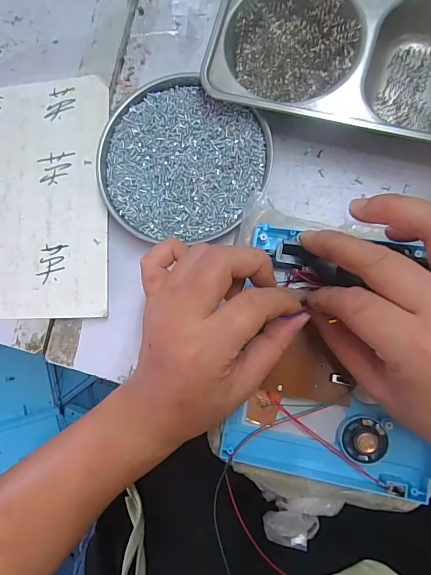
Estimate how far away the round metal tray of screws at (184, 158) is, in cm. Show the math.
Opposite edges: (97, 156), (272, 156)
True size: about 14.2 cm
Size in pixels = 272 - 97 = 175 px
Focal length: about 380 px
Depth = focal length * true size / size in pixels = 380 * 14.2 / 175 = 30.8 cm
